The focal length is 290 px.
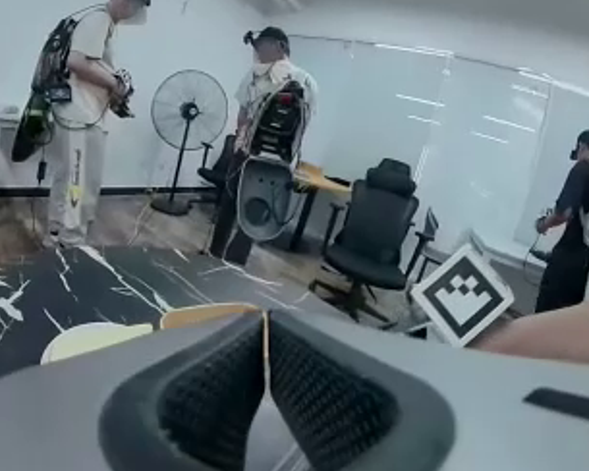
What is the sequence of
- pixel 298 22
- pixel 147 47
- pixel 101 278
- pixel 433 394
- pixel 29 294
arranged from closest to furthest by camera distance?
1. pixel 433 394
2. pixel 29 294
3. pixel 101 278
4. pixel 147 47
5. pixel 298 22

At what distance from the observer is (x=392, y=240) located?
2057mm

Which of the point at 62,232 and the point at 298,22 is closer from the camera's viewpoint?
the point at 62,232

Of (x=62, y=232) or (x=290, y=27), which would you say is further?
(x=290, y=27)

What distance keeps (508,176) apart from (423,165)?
2.763ft

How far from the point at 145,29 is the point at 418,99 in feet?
9.16

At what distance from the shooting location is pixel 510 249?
208.2 cm

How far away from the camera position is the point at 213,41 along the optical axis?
2.69 meters

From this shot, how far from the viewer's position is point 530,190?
95.99 inches

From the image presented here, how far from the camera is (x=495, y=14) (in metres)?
2.16

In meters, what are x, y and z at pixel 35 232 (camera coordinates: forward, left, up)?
(1.525, 1.698, -0.061)

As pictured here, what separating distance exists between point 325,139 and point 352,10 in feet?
5.23

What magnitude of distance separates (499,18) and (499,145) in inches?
52.37

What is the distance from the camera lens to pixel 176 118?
246.3 centimetres

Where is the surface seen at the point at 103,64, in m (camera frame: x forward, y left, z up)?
(1.113, 0.966, 0.835)

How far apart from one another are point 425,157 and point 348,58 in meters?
1.40

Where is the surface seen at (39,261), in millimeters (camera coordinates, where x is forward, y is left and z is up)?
(421, 453, -69)

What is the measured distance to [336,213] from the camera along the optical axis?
73.25 inches

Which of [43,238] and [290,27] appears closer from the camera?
[43,238]

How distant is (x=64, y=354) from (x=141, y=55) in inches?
110.57

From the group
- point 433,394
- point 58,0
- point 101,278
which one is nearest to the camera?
point 433,394

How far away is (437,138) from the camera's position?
270.3 cm

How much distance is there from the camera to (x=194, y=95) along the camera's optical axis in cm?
243.8
